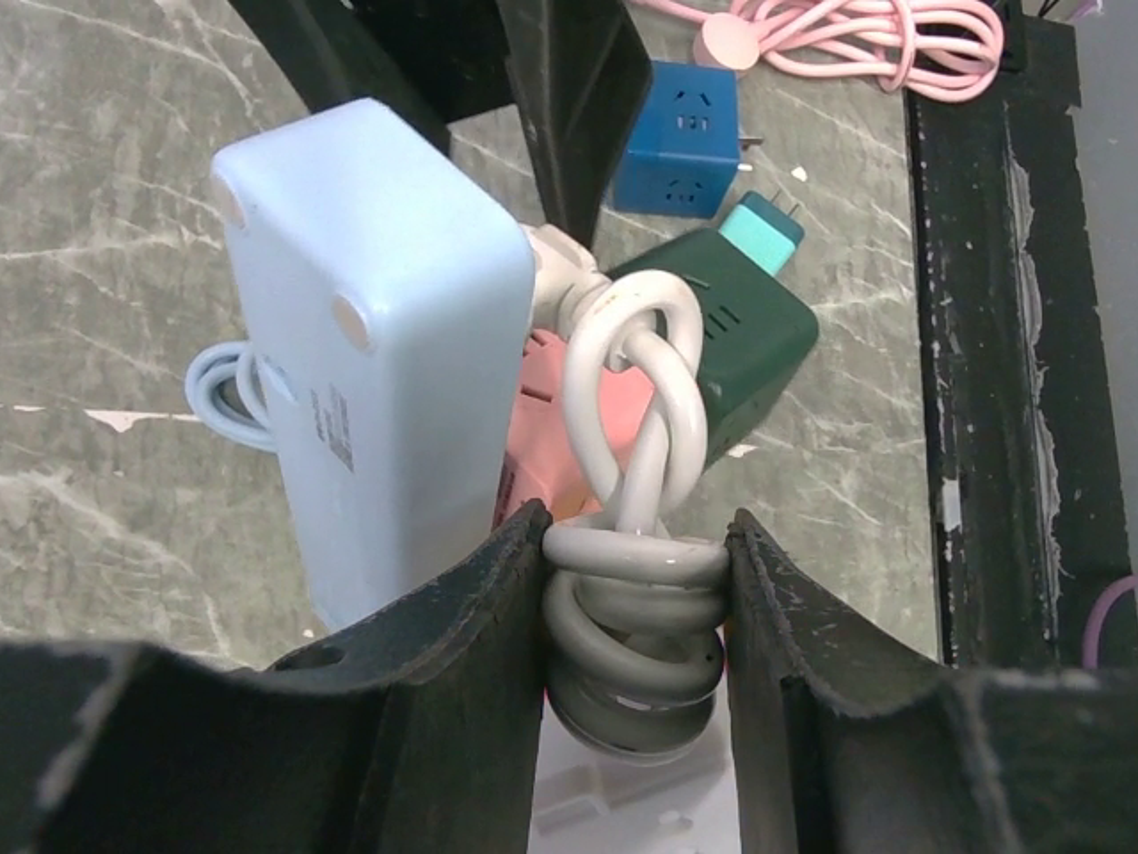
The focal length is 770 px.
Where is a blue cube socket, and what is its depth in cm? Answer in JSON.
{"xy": [681, 159], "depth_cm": 39.0}
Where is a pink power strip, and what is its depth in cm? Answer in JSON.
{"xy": [539, 475], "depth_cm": 17.4}
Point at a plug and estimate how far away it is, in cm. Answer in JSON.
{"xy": [760, 321], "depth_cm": 22.8}
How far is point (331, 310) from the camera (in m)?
0.103
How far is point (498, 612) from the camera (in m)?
0.094
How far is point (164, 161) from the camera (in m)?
0.392
